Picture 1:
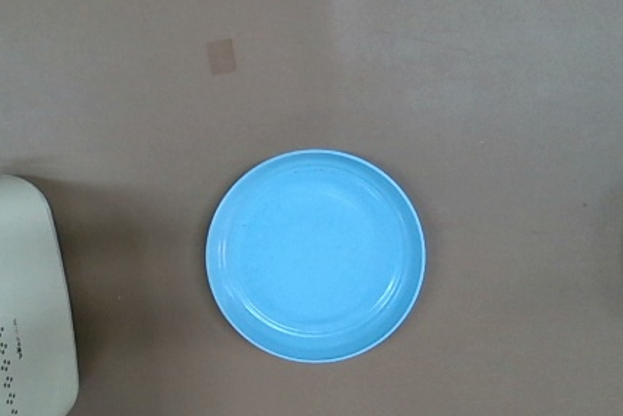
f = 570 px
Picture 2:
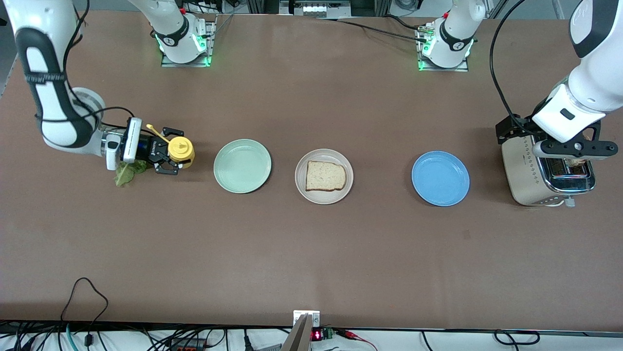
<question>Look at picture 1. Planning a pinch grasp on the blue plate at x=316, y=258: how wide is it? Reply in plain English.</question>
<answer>To fit around the blue plate at x=316, y=258, the fingers should spread 20.0 cm.</answer>
